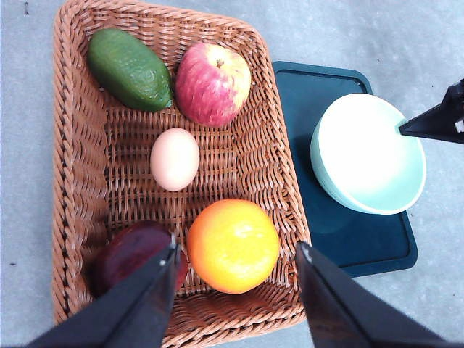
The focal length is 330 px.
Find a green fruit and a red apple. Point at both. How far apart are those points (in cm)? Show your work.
Green fruit: at (127, 69), depth ~ 28.3 cm
Red apple: at (213, 77), depth ~ 28.8 cm
Gap across the image ~ 7.3 cm
Depth gap = 28.8 - 28.3 = 0.5 cm
Total distance = sqrt(gap across the image**2 + depth gap**2) = sqrt(7.3**2 + 0.5**2) = 7.3 cm
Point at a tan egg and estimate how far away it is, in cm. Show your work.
Pixel: (175, 159)
Edge pixels: (174, 128), (174, 191)
Size in the image = 191 - 128 = 63 px
Actual size ~ 5.7 cm
Distance = focal length * actual size / size in the image = 330 * 5.7 / 63 = 29.9 cm
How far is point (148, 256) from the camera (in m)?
0.232
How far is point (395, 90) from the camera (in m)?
0.500
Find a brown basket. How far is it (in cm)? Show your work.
Pixel: (105, 188)
Edge pixels: (54, 173), (294, 174)
Size in the image = sqrt((294 - 54)**2 + (174 - 173)**2) = 240 px
Actual size ~ 19.7 cm
Distance = focal length * actual size / size in the image = 330 * 19.7 / 240 = 27.1 cm
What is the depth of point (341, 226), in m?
0.385
